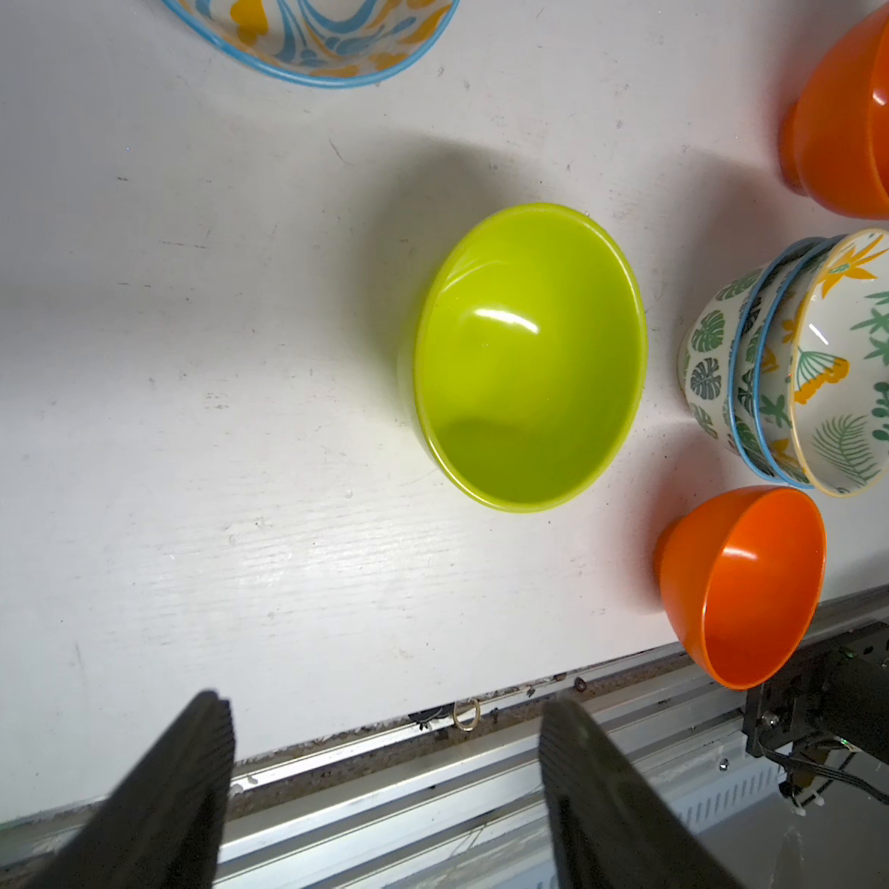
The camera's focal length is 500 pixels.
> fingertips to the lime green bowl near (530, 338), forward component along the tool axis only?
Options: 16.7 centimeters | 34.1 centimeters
16.7 centimeters
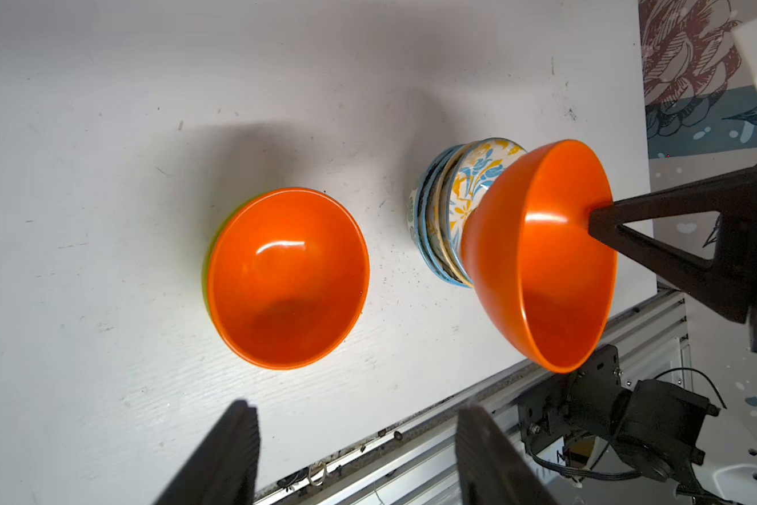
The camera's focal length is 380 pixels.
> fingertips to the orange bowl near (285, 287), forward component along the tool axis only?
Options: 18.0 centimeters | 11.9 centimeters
18.0 centimeters
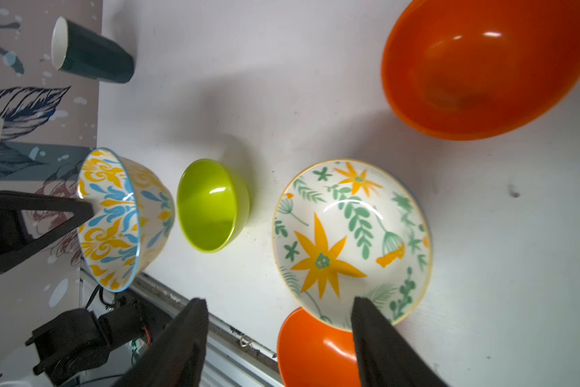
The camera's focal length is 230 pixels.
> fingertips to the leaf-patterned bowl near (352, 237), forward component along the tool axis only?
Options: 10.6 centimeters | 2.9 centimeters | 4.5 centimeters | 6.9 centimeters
10.6 centimeters
